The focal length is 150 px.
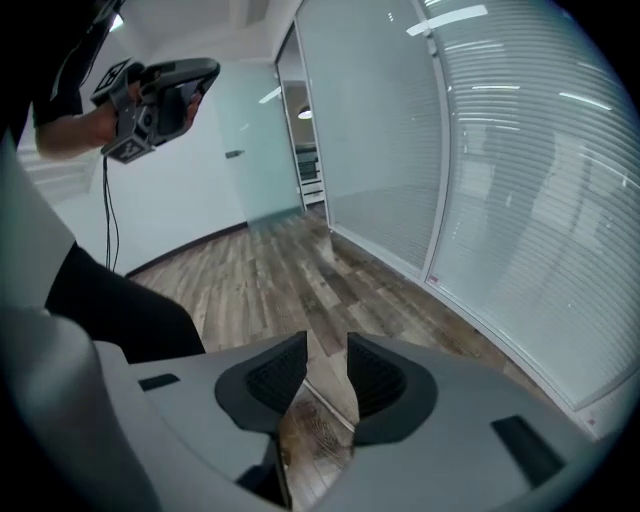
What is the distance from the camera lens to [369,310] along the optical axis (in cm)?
68.4

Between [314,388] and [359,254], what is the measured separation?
0.866 m

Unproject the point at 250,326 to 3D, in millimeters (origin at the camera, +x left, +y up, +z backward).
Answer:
(366, -347, -687)

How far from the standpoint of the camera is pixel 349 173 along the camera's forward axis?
0.958 m

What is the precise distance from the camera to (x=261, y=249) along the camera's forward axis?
1.369 meters

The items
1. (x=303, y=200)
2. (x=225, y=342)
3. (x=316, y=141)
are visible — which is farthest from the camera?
(x=303, y=200)

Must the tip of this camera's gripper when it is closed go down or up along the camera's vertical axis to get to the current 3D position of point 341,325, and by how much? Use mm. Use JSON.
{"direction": "down", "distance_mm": 249}

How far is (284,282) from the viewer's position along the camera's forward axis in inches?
37.02

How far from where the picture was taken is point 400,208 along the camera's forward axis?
712 millimetres

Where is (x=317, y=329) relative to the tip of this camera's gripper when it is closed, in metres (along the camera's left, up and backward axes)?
(0.016, -0.268, -0.534)

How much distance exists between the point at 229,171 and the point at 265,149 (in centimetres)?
53.3

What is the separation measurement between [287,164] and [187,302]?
1936 mm

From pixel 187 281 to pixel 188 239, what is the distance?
0.938 meters

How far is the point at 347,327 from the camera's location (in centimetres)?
62.9

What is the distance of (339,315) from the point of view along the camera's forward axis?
2.261ft

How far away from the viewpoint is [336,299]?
774 millimetres

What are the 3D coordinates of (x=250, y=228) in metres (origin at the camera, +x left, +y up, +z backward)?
(0.988, 0.409, -1.935)

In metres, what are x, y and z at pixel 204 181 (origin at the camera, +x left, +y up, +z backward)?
(1.439, 0.938, -1.446)

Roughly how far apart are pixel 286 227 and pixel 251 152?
1.077 m

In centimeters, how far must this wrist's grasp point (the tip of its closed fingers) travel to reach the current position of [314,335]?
58.6

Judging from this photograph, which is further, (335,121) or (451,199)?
(335,121)

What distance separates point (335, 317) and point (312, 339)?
0.487 ft

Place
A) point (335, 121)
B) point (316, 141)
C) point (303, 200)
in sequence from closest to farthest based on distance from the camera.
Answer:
point (335, 121)
point (316, 141)
point (303, 200)

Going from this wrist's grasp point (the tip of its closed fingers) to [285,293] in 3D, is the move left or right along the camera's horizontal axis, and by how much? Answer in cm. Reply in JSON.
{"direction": "left", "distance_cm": 21.0}

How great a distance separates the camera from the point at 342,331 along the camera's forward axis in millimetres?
616

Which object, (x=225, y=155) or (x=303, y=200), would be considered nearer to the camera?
(x=225, y=155)

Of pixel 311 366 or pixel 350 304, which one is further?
pixel 350 304
